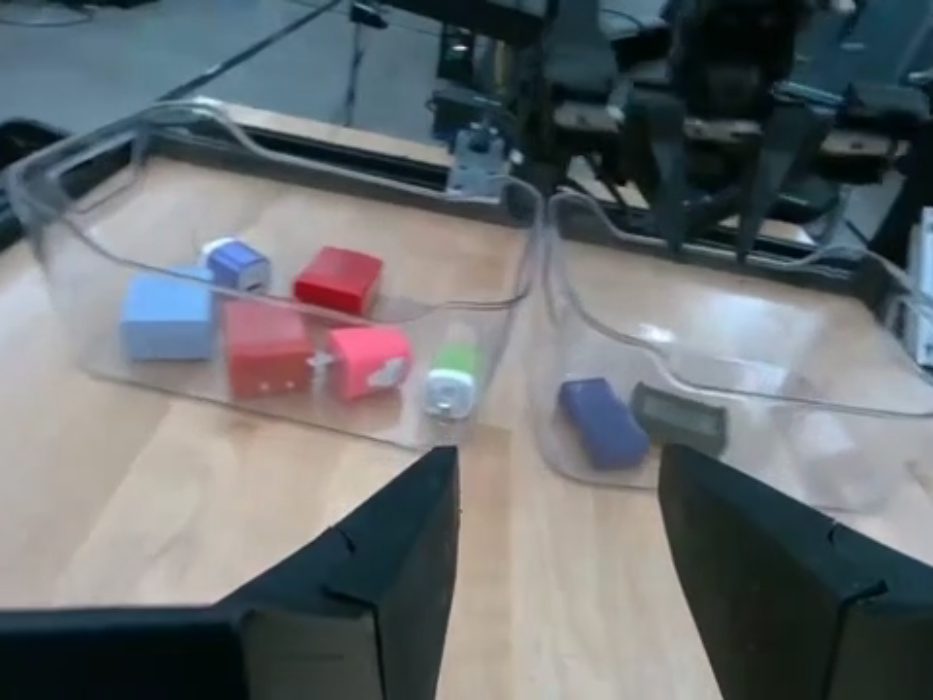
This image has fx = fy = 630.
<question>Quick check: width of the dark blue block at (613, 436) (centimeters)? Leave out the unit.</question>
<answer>3.0</answer>
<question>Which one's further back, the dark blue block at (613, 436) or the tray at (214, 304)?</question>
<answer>dark blue block</answer>
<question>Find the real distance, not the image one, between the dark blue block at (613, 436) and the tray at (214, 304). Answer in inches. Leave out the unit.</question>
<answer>8.5</answer>
